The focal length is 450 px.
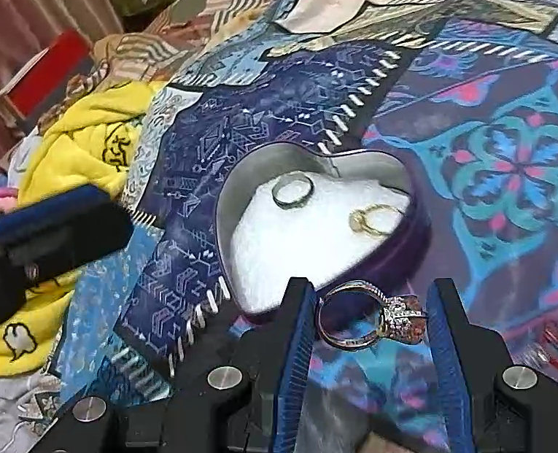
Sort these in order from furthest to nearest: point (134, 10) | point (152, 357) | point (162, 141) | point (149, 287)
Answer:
point (134, 10)
point (162, 141)
point (149, 287)
point (152, 357)

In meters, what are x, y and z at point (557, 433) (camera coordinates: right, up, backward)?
(0.043, -0.035, -0.057)

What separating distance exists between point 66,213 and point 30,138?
84.0cm

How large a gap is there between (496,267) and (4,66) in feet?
6.231

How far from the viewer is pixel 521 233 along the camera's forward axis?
7.32 inches

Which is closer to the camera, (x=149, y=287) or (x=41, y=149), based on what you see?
(x=149, y=287)

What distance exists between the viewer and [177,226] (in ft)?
0.912

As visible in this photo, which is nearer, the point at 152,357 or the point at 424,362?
the point at 424,362

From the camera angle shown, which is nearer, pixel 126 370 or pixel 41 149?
pixel 126 370

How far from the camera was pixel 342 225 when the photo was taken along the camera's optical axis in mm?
203

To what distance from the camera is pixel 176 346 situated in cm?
22.7

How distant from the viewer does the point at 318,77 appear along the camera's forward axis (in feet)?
0.974

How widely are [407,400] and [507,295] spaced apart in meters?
0.064

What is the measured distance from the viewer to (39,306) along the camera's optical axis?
17.66 inches

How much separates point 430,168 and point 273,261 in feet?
0.318

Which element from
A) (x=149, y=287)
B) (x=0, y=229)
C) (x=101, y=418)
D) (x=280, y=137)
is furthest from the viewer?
(x=280, y=137)

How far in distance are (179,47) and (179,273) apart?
77.0cm

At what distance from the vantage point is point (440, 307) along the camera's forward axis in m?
0.104

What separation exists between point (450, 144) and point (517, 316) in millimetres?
101

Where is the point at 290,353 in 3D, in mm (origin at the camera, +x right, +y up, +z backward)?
(2, -26, -92)

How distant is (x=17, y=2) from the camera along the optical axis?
1424 mm

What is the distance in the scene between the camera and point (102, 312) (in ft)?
1.301

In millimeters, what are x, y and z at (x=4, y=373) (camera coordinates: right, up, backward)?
(-328, -175, -438)
